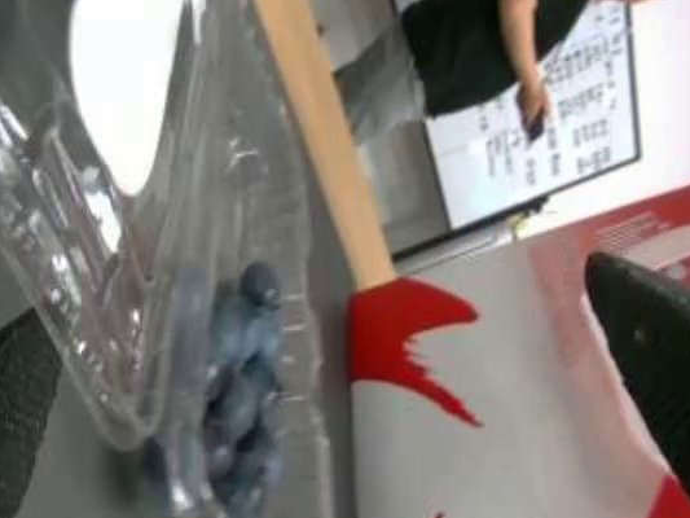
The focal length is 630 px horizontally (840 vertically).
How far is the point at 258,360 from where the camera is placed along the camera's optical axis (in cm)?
23.7

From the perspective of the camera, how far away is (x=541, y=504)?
350 mm

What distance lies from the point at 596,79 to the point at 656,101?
10.94 inches

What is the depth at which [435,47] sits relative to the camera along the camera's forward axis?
1.962 meters

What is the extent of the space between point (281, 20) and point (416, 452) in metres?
0.298

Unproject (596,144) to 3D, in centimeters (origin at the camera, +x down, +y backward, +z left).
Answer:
(-39.5, -303.7, -113.9)

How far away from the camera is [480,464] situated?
0.375 metres

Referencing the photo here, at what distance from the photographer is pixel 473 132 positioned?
2987 millimetres

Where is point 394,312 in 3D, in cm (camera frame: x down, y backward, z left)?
(3.0, -47.7, -3.5)

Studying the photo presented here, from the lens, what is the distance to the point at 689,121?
2953mm

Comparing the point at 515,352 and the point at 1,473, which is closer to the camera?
the point at 1,473

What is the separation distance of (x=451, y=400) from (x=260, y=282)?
0.194m

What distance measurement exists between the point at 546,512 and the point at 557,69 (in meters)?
2.699

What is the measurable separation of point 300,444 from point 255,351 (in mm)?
34

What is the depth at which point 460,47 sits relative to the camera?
76.98 inches

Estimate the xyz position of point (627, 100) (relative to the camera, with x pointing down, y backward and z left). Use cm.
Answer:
(-52.4, -292.2, -122.8)

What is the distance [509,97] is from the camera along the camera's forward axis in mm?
2890

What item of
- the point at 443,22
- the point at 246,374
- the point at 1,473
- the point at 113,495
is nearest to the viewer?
the point at 1,473

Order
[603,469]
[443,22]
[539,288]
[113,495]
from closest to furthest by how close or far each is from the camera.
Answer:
[113,495], [603,469], [539,288], [443,22]

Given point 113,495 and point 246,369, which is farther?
point 246,369

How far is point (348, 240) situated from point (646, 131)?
274.8 cm

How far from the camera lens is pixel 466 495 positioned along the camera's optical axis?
36.9 cm
